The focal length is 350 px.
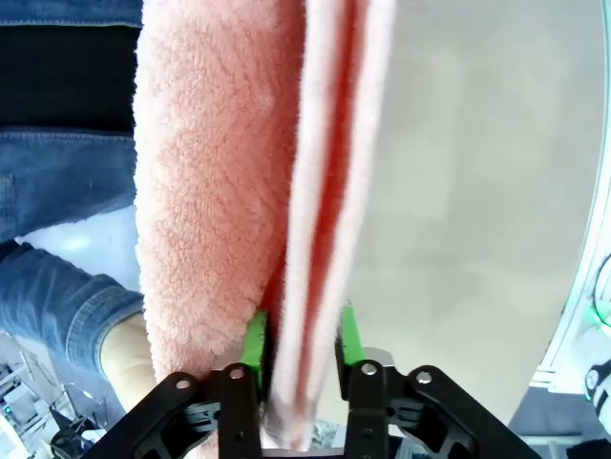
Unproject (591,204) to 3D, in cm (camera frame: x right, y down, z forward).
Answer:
(42.3, -4.5, 38.4)

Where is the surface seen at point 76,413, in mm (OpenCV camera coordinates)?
(-2380, 1864, 2713)

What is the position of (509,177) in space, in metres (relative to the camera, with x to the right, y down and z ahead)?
(0.284, -0.080, 0.419)

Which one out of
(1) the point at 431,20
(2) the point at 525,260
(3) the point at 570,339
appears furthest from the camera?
(3) the point at 570,339

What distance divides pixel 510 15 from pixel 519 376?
22.59 inches

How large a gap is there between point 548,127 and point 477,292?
0.869 ft

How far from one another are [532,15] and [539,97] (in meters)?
0.123

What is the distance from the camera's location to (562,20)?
32.2 cm

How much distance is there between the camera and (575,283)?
54.2 centimetres

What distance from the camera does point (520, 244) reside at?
43.7 cm

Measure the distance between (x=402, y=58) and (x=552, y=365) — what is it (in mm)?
704

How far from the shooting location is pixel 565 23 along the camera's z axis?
0.322m

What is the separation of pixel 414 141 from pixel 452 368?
1.234 ft

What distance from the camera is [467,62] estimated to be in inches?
15.48

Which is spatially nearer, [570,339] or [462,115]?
[462,115]

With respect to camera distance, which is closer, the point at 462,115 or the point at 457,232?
the point at 462,115

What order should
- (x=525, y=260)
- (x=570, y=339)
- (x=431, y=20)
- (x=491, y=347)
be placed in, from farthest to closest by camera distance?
1. (x=570, y=339)
2. (x=491, y=347)
3. (x=525, y=260)
4. (x=431, y=20)

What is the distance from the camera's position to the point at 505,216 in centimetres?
43.4

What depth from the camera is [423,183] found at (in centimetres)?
46.0

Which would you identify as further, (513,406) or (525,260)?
(513,406)

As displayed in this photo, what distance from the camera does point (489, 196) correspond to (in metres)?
0.435

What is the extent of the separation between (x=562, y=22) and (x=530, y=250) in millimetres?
346

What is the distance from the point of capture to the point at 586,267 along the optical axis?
1.724 feet
